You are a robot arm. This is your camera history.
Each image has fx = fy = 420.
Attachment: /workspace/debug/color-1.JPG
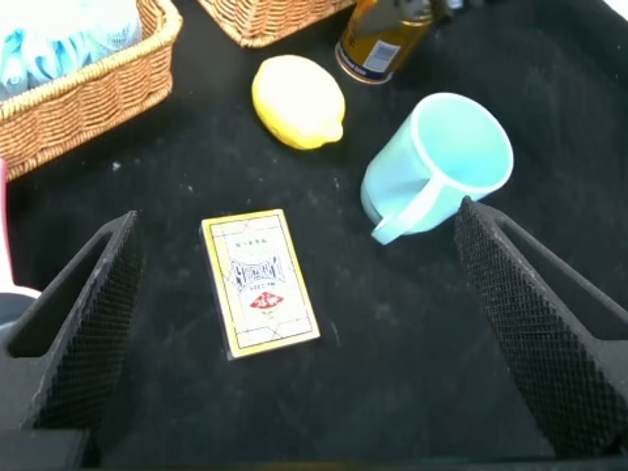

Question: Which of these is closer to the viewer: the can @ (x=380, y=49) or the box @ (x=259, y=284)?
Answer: Depth-wise, of the can @ (x=380, y=49) and the box @ (x=259, y=284), the nearer is the box.

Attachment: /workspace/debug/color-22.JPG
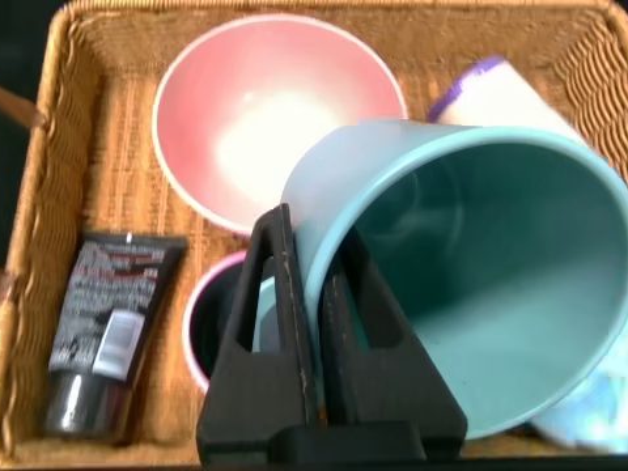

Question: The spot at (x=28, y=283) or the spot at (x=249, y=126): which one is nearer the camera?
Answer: When the spot at (x=28, y=283) and the spot at (x=249, y=126) are compared by distance to the camera, the closer is the spot at (x=28, y=283).

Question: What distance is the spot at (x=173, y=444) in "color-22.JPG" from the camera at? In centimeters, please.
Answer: The camera sees the spot at (x=173, y=444) in "color-22.JPG" at a depth of 24.8 cm.

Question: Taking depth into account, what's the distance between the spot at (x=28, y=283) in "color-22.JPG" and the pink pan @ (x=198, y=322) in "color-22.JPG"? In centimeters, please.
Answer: The actual distance between the spot at (x=28, y=283) in "color-22.JPG" and the pink pan @ (x=198, y=322) in "color-22.JPG" is close to 10.1 cm.

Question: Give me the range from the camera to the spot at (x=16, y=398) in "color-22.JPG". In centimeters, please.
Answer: The spot at (x=16, y=398) in "color-22.JPG" lies at roughly 20.2 cm from the camera.

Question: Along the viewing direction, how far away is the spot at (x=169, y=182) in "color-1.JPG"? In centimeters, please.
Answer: The scene depth at the spot at (x=169, y=182) in "color-1.JPG" is 31.3 cm.

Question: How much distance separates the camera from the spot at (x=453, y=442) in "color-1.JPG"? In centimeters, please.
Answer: The depth of the spot at (x=453, y=442) in "color-1.JPG" is 30.5 cm.

